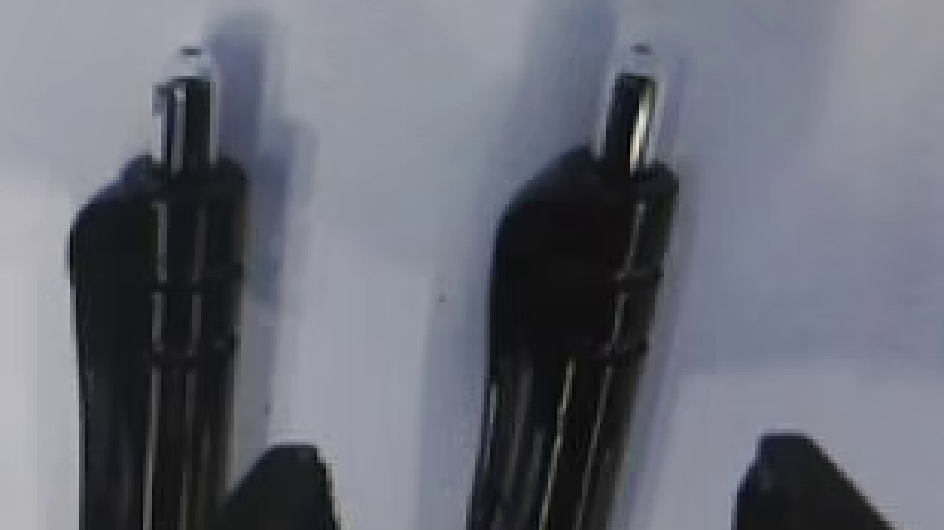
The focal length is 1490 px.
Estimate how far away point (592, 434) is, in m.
0.14
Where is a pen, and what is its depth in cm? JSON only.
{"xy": [583, 236], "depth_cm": 13.5}
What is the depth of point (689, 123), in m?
0.14
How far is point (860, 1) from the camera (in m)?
0.14
